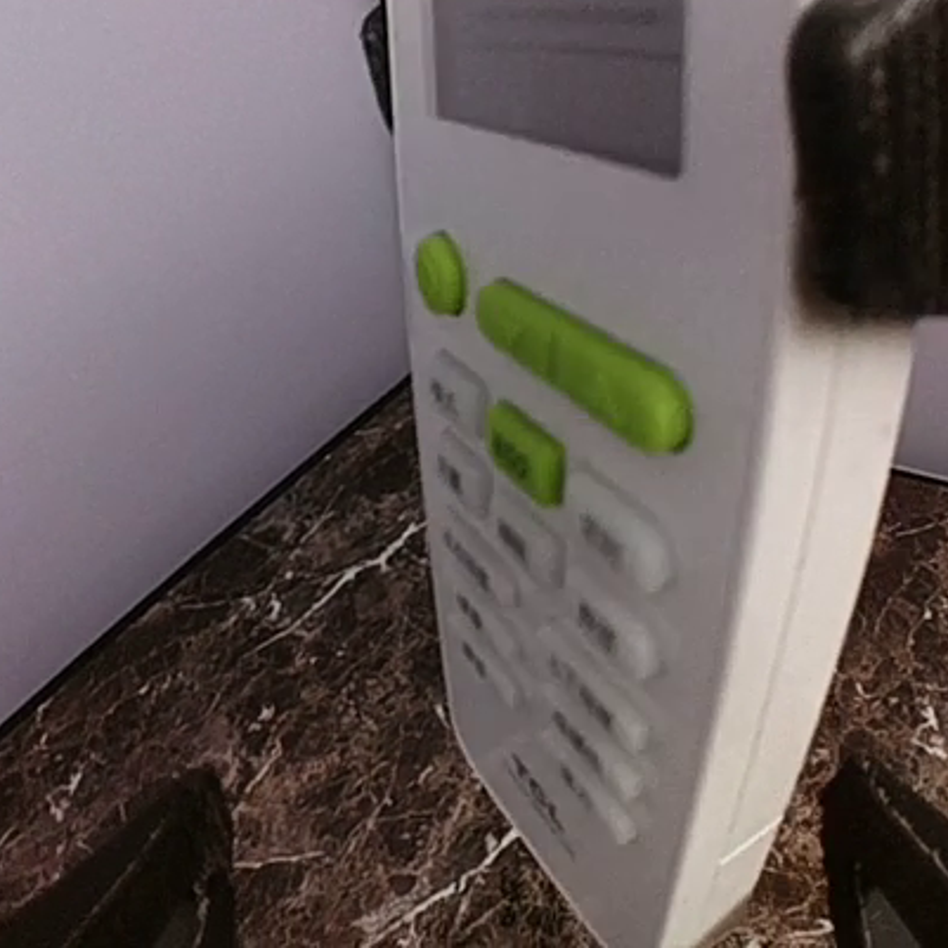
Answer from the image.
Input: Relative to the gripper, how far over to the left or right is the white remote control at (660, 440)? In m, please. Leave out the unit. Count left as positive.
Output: -0.007
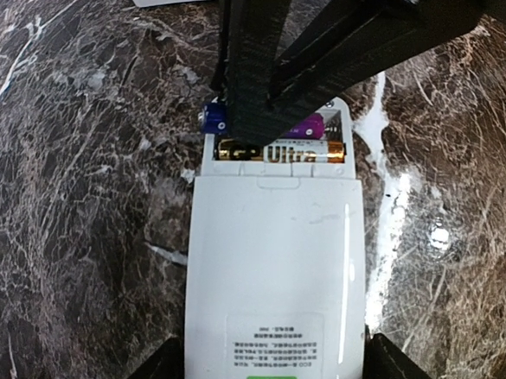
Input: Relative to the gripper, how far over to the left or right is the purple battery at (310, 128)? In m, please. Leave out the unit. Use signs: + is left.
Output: -0.011
